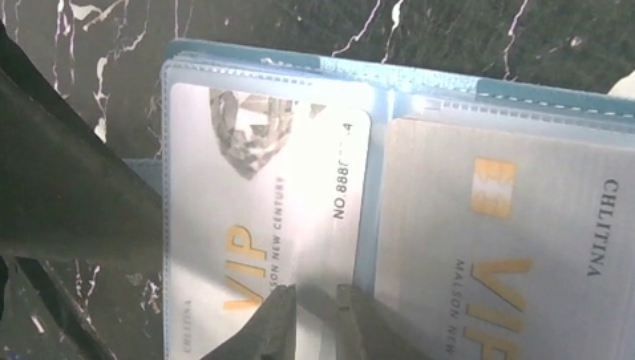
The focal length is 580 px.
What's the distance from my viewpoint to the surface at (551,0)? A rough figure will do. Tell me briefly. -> The surface at (551,0) sits about 11 cm away.
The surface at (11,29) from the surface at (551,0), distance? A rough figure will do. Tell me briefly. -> Just about 24 cm.
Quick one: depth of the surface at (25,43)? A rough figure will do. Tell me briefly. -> Its depth is about 26 cm.
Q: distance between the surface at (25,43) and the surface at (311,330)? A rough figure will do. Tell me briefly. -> Looks like 19 cm.
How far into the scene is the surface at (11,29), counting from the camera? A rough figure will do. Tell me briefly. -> About 27 cm from the camera.
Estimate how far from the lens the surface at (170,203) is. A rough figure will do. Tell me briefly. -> It's about 17 cm away.
